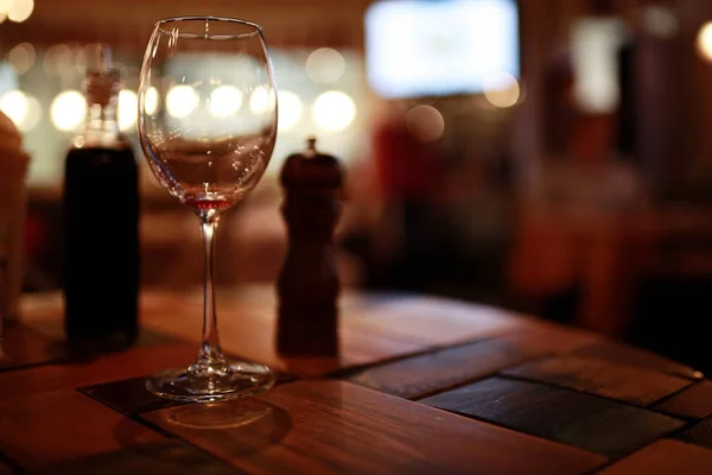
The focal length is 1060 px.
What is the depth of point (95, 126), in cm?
73.3
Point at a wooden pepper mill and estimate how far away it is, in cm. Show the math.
Location: (310, 255)
Edges: (307, 353), (312, 137)
Apparent size = √((312 − 307)² + (353 − 137)²) = 216 px
Physical size ≈ 14.4 cm
Depth = focal length × physical size / apparent size = 1060 × 14.4 / 216 = 70.7 cm
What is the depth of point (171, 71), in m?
0.591
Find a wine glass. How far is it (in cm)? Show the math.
Location: (207, 159)
Edges: (207, 17), (210, 398)
Apparent size = √((210 − 207)² + (398 − 17)²) = 381 px
Physical size ≈ 21.4 cm
Depth = focal length × physical size / apparent size = 1060 × 21.4 / 381 = 59.5 cm
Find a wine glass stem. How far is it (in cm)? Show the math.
Location: (209, 302)
Edges: (208, 219), (210, 366)
Apparent size = √((210 − 208)² + (366 − 219)²) = 147 px
Physical size ≈ 8.6 cm
Depth = focal length × physical size / apparent size = 1060 × 8.6 / 147 = 62.0 cm
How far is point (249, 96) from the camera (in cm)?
59.5
